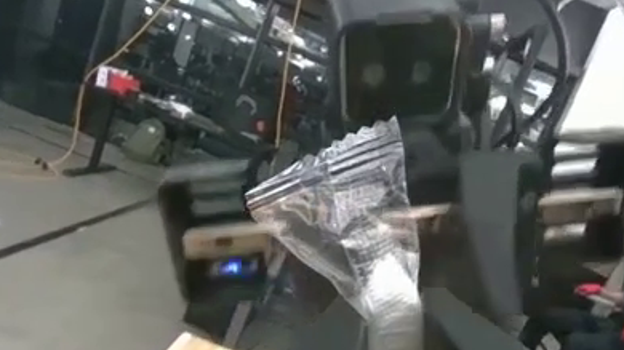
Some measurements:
(1) What's the depth to pixel (x=500, y=304)?
Options: 0.14 m | 0.29 m
Solution: 0.14 m
(2) how far apart pixel (x=180, y=93) and pixel (x=360, y=328)
Options: 5.01 m | 9.61 m
Solution: 5.01 m
(3) Taking 6 m as the threshold, is pixel (x=138, y=338) beyond it from the camera?
Options: Yes | No
Solution: No
